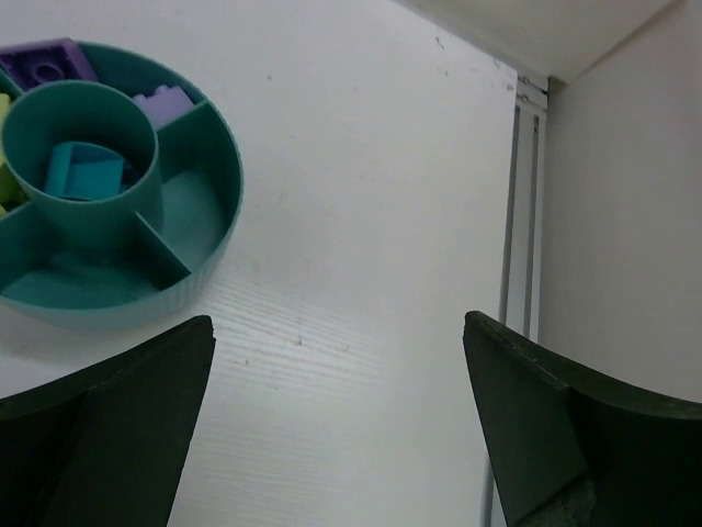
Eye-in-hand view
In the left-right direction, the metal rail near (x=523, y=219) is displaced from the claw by nineteen centimetres right.
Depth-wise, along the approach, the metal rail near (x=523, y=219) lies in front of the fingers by twenty-six centimetres.
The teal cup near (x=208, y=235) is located eighteen centimetres from the end effector's fingertips.
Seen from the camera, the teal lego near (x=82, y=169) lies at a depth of twenty-two centimetres.
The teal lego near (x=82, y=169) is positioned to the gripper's left.
